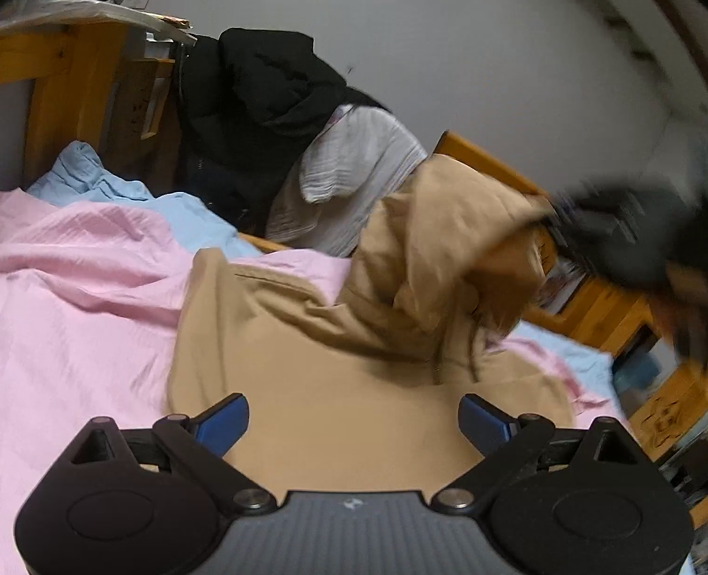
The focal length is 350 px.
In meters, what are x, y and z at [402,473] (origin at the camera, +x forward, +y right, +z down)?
(0.227, 0.035, 0.135)

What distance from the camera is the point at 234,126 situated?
586mm

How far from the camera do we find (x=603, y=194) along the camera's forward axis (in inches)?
8.88

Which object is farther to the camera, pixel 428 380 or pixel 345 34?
pixel 345 34

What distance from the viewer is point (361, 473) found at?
8.39 inches

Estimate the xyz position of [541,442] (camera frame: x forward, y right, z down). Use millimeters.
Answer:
(73, 48, 39)

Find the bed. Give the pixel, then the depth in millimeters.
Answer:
(60, 317), 178 millimeters

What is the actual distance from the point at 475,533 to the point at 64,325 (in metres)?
0.254

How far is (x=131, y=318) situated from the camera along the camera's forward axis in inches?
8.51

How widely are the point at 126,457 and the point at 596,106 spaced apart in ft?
9.742

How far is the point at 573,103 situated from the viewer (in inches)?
73.26

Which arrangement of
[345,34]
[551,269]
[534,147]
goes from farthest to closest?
[534,147], [345,34], [551,269]

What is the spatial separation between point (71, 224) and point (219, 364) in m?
0.187

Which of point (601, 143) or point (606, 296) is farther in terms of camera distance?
point (601, 143)

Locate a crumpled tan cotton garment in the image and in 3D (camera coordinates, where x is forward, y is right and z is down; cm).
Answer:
[332,364], at (28.6, -1.8, 6.4)

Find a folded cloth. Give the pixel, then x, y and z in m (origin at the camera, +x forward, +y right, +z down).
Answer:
(360, 172), at (0.801, 0.015, -0.276)

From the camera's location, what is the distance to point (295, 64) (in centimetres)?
57.9

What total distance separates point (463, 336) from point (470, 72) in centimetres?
199.2

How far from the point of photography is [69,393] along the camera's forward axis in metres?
0.146

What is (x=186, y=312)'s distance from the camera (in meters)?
0.200

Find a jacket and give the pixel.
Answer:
[257, 97]
